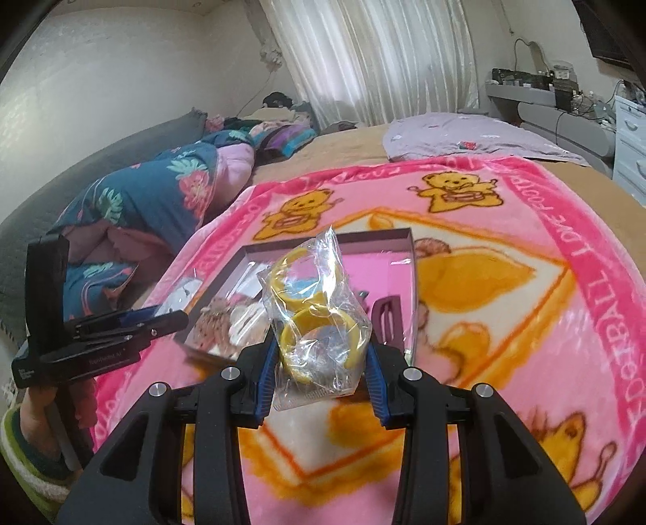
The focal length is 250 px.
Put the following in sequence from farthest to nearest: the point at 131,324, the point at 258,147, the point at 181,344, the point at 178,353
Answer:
the point at 258,147 → the point at 178,353 → the point at 181,344 → the point at 131,324

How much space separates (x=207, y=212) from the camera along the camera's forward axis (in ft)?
2.29

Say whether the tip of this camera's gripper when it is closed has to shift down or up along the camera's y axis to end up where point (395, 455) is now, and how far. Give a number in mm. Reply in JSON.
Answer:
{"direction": "down", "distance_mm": 118}

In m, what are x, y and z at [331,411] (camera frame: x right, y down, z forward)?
(0.010, 0.136, 0.203)

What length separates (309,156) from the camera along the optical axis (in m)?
1.12

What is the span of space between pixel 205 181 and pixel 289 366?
0.68 m

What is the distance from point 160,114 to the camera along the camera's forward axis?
146.1 cm

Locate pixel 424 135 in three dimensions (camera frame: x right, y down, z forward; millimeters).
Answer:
(448, -561, 895)

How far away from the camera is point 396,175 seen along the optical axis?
1.942 ft

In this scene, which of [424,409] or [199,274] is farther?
[199,274]

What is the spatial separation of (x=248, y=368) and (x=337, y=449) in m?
0.15

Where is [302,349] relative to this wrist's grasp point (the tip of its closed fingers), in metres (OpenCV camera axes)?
(-0.009, 0.000, -0.027)

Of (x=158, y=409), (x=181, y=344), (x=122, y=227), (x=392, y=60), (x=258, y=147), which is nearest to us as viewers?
(x=158, y=409)

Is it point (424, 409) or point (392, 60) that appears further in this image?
point (392, 60)

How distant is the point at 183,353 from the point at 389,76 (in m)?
2.75

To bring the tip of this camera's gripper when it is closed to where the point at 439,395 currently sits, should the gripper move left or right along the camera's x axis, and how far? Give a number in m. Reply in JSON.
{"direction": "right", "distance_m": 0.036}

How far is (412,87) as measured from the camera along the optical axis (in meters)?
1.94

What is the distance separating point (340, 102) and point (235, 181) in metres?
2.08

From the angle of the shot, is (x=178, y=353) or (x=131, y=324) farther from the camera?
(x=178, y=353)

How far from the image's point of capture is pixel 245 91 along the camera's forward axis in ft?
7.36

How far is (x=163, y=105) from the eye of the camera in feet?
4.83

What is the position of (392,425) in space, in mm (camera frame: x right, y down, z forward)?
(22, 49, 62)

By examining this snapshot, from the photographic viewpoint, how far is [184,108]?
5.516ft

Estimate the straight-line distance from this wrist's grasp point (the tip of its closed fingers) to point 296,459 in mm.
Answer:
141

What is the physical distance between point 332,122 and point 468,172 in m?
2.33

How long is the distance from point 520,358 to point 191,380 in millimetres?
384

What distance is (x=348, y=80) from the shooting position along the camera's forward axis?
6.681 feet
